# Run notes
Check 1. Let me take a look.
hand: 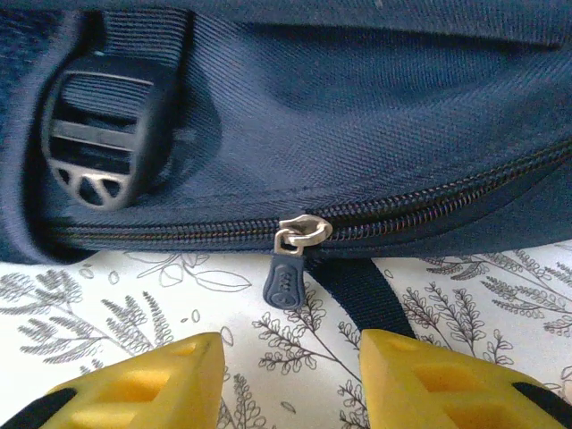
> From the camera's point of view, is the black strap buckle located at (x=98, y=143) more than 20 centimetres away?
No.
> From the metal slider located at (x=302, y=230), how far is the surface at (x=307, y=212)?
The vector from the metal slider located at (x=302, y=230) to the surface at (x=307, y=212) has a length of 0.5 centimetres.
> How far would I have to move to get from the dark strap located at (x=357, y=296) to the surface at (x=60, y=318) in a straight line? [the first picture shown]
Between the dark strap located at (x=357, y=296) and the surface at (x=60, y=318), the distance is 10.1 centimetres.
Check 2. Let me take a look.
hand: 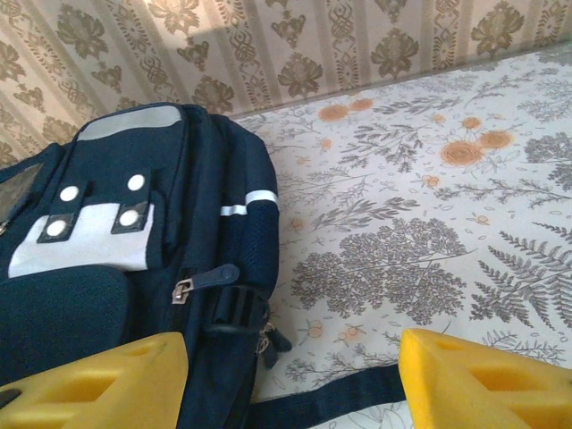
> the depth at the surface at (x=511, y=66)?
The distance from the camera to the surface at (x=511, y=66) is 45.9 centimetres.
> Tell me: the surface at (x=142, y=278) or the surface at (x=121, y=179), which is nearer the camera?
Of the surface at (x=142, y=278) and the surface at (x=121, y=179), the lower depth value goes to the surface at (x=142, y=278).
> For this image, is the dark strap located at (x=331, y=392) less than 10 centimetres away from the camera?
No.
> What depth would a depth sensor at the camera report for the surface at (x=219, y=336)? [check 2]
The distance between the lens and the surface at (x=219, y=336) is 21.6 centimetres.
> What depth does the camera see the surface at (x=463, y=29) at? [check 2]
The estimated depth of the surface at (x=463, y=29) from the camera is 48.7 centimetres.
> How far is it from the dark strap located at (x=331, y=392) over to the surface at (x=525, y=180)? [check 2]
The distance from the dark strap located at (x=331, y=392) to the surface at (x=525, y=180) is 26.9 centimetres.
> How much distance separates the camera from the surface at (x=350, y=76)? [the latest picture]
Relative to the camera, the surface at (x=350, y=76) sits at a depth of 53.4 centimetres.
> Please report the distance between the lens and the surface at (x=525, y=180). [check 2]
The picture puts the surface at (x=525, y=180) at a depth of 33.3 centimetres.
